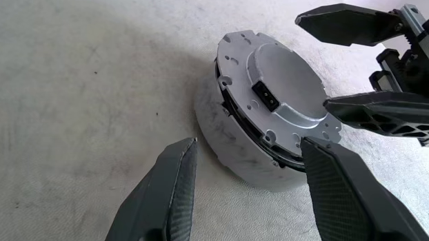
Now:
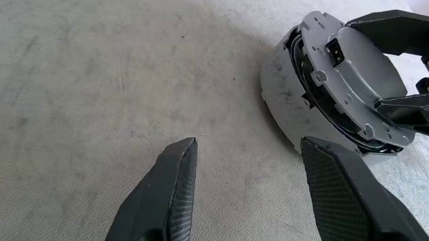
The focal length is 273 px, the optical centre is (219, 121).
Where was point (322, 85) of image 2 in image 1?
[246, 119]
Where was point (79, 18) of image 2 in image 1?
out of view
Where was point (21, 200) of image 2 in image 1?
out of view
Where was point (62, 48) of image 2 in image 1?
out of view
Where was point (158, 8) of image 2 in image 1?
[66, 42]
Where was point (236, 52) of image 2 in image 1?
[161, 82]
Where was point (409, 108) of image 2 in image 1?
moved
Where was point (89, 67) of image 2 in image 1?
out of view
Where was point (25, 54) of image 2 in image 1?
out of view
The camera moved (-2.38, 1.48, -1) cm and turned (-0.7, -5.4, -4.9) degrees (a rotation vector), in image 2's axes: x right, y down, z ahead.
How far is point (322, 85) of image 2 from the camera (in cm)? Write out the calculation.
Same point in image 1: (246, 119)
Lens distortion: small
Without the rotation = (246, 119) rotated by (0.7, 5.4, 4.9) degrees = (272, 119)
Shift in x = 272 - 322 = -50 px
Pixels from centre = 272 - 219 = 53 px
Depth = (focal length × move right - pixels from centre × move ahead) / shift = (273 × (-2.38) - 53 × (-1)) / (-50) = (-649.74 - (-53)) / (-50) = -596.74 / (-50) = 11.9 cm
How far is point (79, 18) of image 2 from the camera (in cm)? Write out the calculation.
Same point in image 1: out of view, so can't triangulate
Depth by eye ≈ 11.1 cm
